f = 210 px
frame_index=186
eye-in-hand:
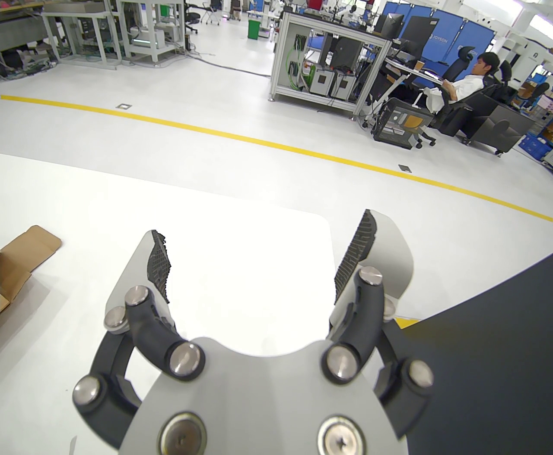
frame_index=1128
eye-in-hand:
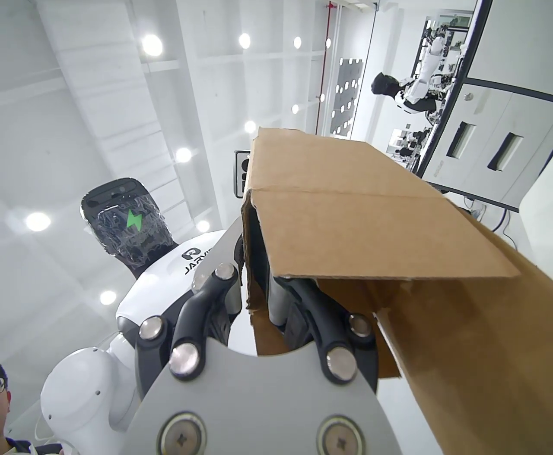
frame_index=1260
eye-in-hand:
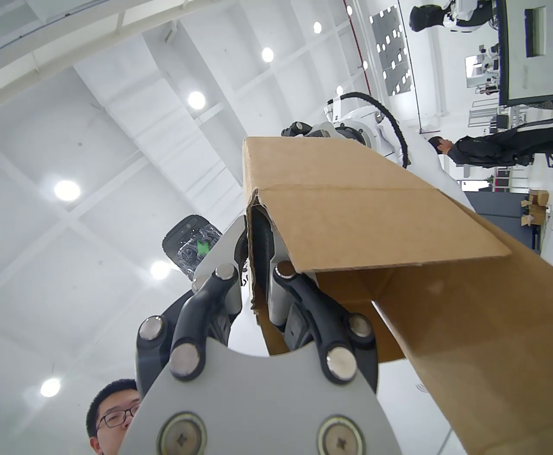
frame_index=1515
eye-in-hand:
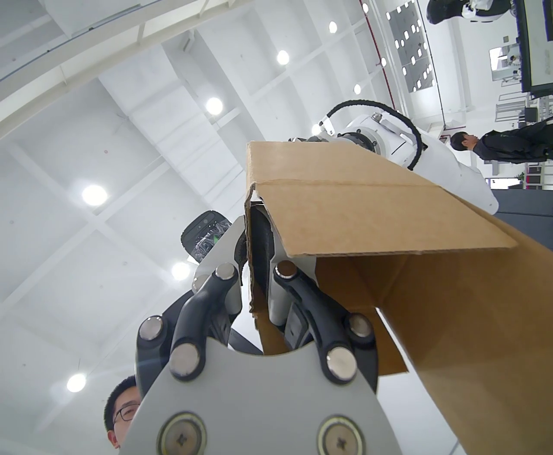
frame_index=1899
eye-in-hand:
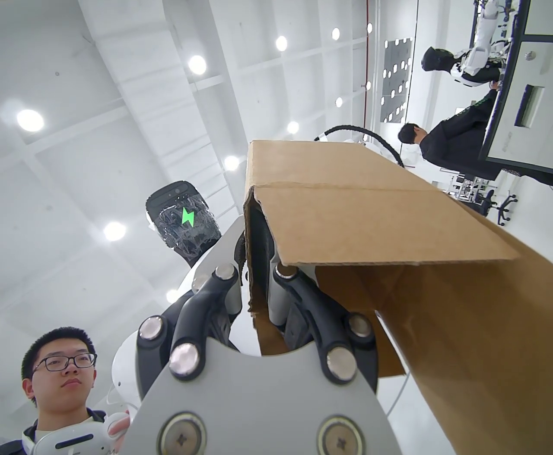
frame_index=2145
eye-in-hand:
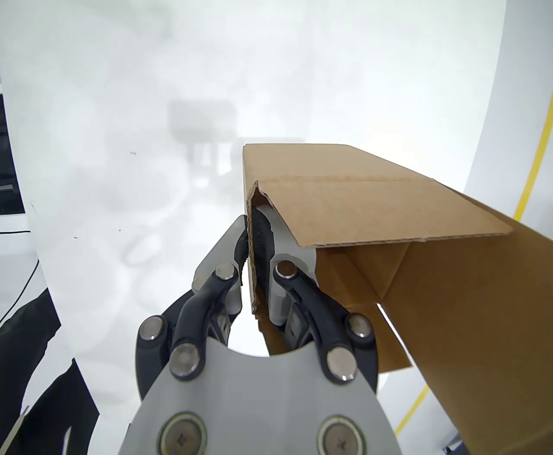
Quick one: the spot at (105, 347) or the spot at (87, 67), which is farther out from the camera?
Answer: spot at (105, 347)
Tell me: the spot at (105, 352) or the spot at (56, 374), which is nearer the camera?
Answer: spot at (105, 352)
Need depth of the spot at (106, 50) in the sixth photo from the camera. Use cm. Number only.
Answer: 18
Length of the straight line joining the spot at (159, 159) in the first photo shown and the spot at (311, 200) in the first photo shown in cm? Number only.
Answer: 118
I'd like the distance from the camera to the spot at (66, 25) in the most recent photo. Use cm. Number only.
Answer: 16
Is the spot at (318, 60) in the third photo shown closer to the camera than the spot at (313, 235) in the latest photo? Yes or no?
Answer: no
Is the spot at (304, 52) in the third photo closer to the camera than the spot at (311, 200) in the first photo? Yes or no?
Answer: no
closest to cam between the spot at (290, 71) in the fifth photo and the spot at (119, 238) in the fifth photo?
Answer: spot at (119, 238) in the fifth photo
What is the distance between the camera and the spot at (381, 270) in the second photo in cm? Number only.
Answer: 8
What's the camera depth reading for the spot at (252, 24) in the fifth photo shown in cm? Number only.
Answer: 434
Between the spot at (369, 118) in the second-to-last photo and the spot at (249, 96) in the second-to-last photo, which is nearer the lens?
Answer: spot at (249, 96) in the second-to-last photo
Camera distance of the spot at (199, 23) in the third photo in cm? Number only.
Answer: 412
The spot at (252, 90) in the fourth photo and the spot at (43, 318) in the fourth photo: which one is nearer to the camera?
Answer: spot at (43, 318) in the fourth photo
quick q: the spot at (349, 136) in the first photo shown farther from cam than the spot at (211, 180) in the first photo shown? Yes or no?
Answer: yes
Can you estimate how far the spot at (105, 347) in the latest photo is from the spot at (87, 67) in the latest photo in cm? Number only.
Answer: 35
